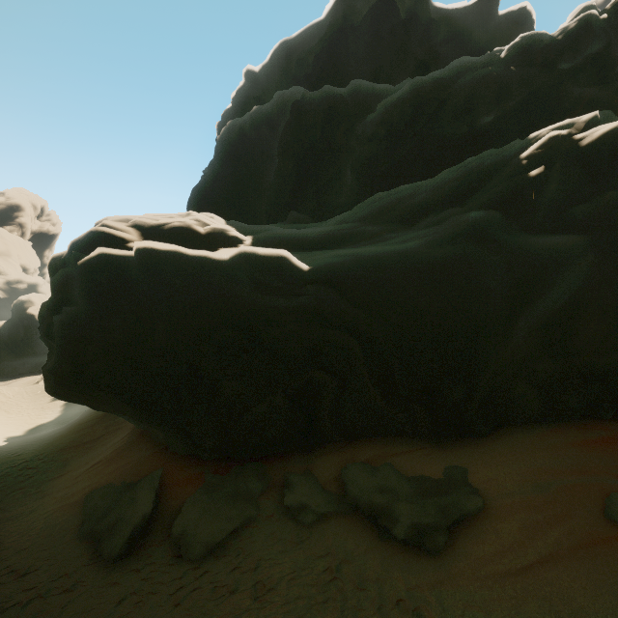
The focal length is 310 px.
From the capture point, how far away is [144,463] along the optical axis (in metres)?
11.4

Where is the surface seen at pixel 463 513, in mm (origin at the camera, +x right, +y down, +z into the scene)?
(3641, 4828, 7305)

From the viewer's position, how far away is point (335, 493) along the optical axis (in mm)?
9305

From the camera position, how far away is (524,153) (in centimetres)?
1062

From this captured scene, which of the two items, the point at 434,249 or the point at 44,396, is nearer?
the point at 434,249

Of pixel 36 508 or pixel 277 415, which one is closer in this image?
pixel 277 415

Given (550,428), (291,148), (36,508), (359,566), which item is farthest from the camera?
(291,148)

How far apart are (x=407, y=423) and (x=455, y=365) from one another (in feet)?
8.98

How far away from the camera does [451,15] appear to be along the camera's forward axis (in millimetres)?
40938

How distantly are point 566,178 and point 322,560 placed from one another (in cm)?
1403

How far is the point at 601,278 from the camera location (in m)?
8.99

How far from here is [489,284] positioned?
7.45 metres

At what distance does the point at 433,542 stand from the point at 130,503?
29.1ft

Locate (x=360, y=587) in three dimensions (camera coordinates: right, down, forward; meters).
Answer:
(1.12, 6.06, 6.72)

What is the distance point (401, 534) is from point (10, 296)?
317 feet

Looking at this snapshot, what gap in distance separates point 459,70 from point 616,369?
863 inches

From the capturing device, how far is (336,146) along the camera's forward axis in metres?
25.3

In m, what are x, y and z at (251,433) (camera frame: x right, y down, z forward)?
(-1.94, 4.19, 10.45)

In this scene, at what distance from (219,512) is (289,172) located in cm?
2399

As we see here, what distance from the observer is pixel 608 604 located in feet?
17.9

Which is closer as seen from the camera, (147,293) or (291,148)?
(147,293)

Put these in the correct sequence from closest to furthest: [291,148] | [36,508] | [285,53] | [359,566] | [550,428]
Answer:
[359,566] < [550,428] < [36,508] < [291,148] < [285,53]

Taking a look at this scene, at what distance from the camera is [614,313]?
912 centimetres
